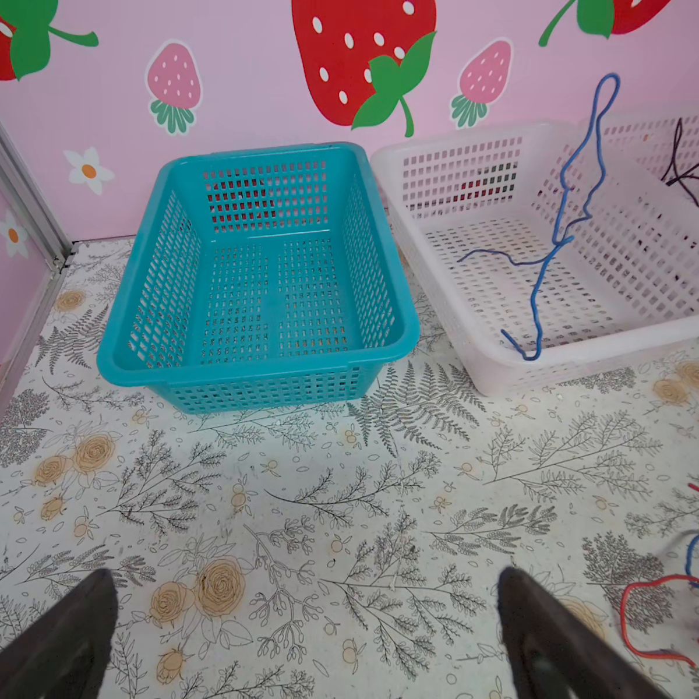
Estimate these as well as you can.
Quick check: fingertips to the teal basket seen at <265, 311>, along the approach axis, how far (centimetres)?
That'd be 39.7 centimetres.
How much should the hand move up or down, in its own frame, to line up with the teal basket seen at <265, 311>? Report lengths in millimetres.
It's 71 millimetres down.
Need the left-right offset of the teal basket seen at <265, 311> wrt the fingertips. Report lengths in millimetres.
About 49 millimetres to the left, I think.
